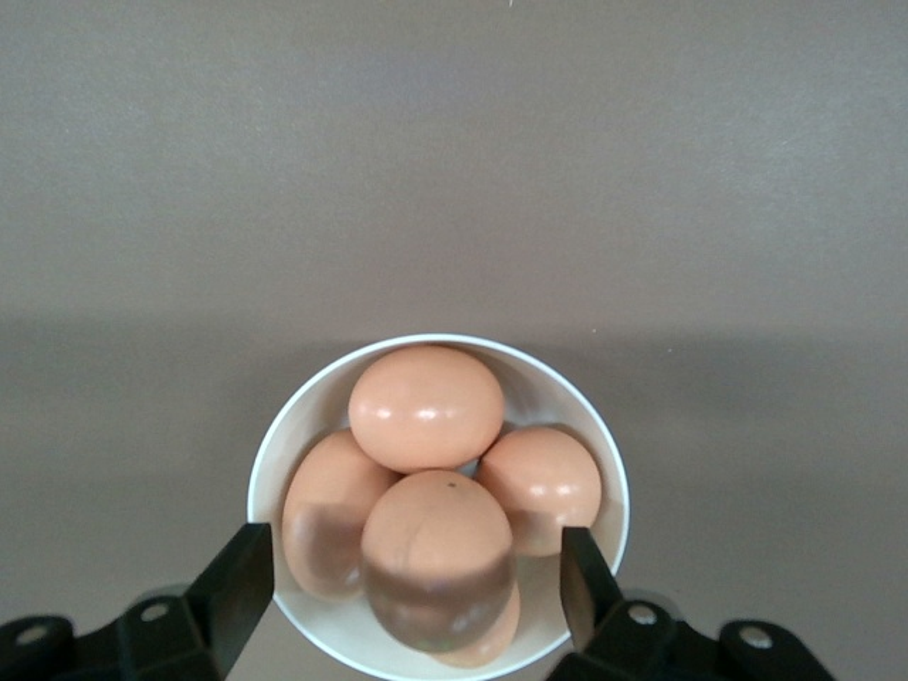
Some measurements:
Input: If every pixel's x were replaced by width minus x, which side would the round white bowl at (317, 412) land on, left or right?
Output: right
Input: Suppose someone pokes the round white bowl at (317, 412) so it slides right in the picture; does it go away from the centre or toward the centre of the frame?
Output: toward the centre
